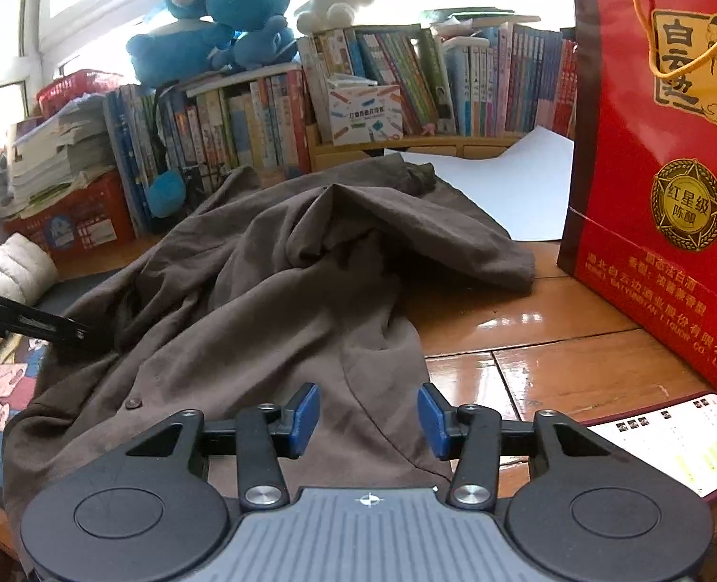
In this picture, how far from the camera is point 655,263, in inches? 8.7 inches
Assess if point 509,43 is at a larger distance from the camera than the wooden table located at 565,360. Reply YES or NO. YES
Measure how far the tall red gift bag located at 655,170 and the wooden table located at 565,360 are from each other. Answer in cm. 17.7 centimetres
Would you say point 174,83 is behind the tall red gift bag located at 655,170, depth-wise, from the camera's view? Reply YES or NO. YES
